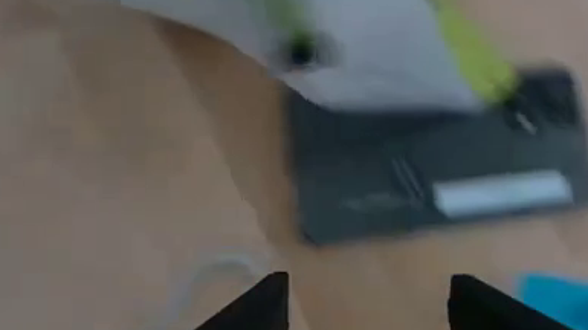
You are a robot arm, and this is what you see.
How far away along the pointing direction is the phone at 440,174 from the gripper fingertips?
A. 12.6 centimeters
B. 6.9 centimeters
A
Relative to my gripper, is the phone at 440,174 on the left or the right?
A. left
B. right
B
